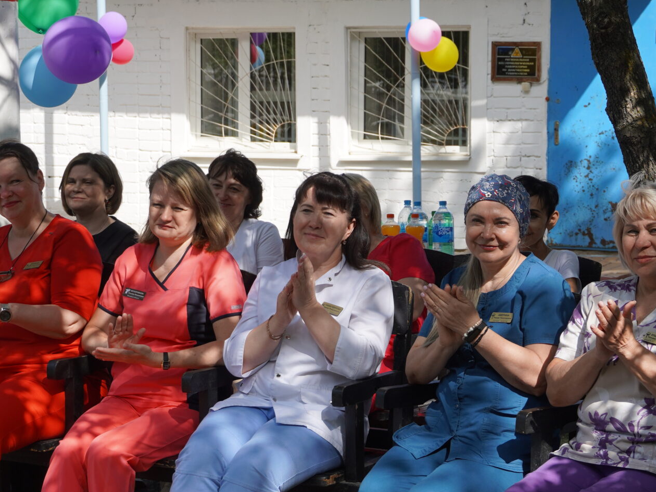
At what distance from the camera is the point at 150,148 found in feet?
42.1

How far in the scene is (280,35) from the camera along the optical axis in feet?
41.0

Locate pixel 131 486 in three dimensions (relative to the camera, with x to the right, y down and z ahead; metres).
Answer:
(-0.68, 0.83, 4.37)

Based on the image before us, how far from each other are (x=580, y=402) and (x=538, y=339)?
24 centimetres

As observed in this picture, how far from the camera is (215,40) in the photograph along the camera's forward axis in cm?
1280

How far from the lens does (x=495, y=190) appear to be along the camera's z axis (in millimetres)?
4180

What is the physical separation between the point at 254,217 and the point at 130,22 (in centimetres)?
726

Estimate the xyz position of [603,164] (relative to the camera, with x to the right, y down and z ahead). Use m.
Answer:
(2.45, -0.72, 11.49)

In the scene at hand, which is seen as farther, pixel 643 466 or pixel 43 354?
pixel 43 354

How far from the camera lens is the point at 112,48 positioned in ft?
37.1

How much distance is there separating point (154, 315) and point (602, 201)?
24.5 ft

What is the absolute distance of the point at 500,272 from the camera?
4227 millimetres

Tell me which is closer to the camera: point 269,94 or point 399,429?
point 399,429

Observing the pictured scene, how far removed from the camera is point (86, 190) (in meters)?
5.95

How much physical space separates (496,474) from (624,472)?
423 millimetres

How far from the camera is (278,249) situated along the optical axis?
585 centimetres

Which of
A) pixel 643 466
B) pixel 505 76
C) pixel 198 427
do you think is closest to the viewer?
pixel 643 466

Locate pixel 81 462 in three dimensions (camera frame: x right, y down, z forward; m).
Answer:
(-0.86, 0.75, 4.41)

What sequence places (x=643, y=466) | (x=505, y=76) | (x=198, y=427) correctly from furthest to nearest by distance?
1. (x=505, y=76)
2. (x=198, y=427)
3. (x=643, y=466)

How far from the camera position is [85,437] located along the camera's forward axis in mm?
4470

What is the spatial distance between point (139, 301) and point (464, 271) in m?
1.27

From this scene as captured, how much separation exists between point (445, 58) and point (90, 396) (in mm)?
6152

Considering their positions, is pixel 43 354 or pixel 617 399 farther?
pixel 43 354
